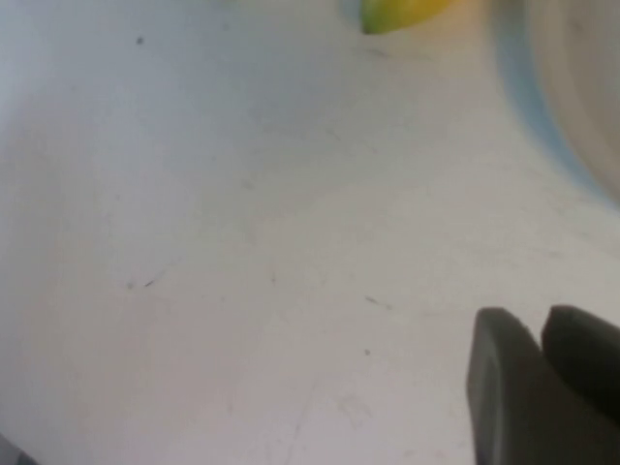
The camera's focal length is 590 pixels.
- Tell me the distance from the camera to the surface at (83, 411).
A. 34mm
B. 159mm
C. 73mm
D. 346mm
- D
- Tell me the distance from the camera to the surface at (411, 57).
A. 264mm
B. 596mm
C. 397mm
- A
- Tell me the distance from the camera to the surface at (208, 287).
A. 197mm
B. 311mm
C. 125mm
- B
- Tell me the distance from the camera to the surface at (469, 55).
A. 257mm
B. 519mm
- A
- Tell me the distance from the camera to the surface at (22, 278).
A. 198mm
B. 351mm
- B
